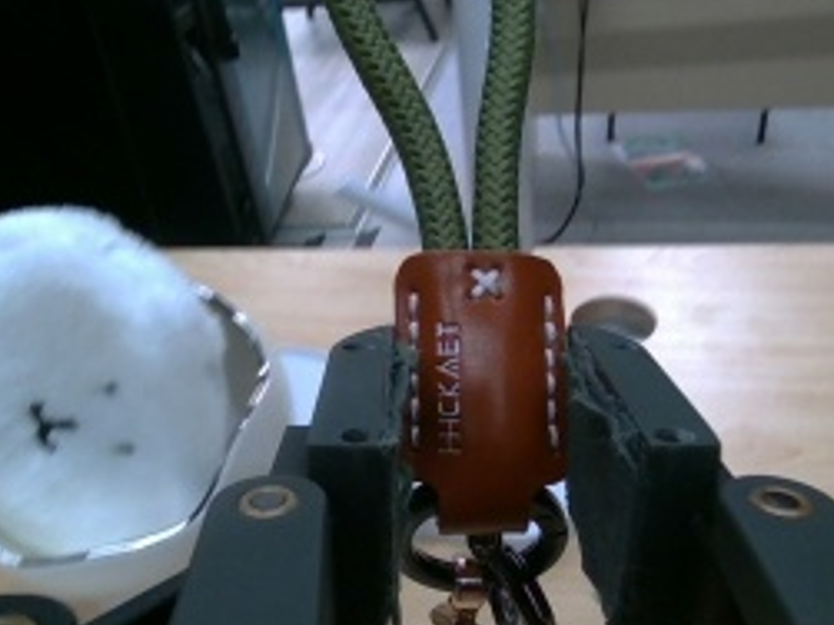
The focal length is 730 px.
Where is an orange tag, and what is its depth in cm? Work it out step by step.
Position in the image: (480, 324)
Edges: (477, 252), (489, 531)
Span in pixels = √((489 - 477)² + (531 - 252)²) = 279 px
Actual span ≈ 3.7 cm
Distance = focal length × actual span / span in pixels = 730 × 3.7 / 279 = 9.7 cm
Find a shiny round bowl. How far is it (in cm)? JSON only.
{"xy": [104, 573], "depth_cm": 25.7}
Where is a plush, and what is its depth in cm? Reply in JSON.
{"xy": [91, 417], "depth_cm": 27.3}
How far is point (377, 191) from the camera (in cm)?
203.6
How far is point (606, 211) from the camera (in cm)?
181.9
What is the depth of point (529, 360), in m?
0.095
